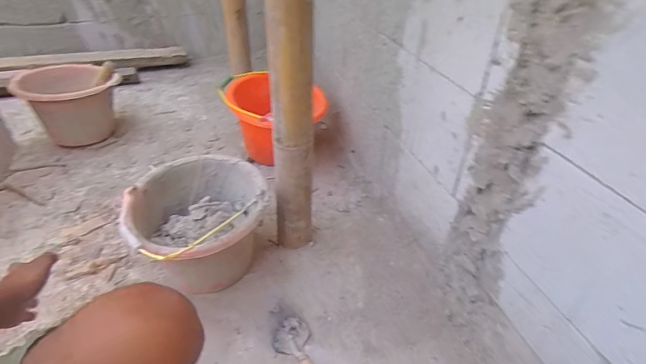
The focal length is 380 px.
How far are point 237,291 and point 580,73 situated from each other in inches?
28.10

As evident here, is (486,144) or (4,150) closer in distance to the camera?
(486,144)

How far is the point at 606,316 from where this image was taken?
48.4 centimetres

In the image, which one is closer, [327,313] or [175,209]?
[327,313]

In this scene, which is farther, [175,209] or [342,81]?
[342,81]

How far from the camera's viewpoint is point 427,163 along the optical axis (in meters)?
0.83

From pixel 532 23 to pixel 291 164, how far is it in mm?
474

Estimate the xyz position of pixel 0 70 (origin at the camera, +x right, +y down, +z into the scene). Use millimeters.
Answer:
(-1384, -479, 1635)

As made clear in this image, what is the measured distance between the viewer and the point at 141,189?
78.7cm

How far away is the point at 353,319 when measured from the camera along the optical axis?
778 mm

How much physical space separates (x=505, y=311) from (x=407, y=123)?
43.7cm

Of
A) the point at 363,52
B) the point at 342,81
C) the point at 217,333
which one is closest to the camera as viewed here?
the point at 217,333

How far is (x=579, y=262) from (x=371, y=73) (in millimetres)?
700

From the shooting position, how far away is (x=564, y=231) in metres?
0.53

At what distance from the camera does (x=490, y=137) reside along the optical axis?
62.6cm

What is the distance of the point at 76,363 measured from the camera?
0.895 ft

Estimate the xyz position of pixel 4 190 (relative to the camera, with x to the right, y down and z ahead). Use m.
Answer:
(-0.906, 0.024, 1.083)

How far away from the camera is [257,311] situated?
775mm

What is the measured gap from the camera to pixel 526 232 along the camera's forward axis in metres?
0.59

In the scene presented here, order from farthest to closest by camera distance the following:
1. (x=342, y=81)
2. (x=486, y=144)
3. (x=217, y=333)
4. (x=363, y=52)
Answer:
(x=342, y=81) → (x=363, y=52) → (x=217, y=333) → (x=486, y=144)

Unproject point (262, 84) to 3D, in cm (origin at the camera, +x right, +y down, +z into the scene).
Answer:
(-19.4, -31.1, 121.7)

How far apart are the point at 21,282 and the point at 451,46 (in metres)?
0.77

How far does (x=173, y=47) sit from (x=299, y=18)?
1.46m
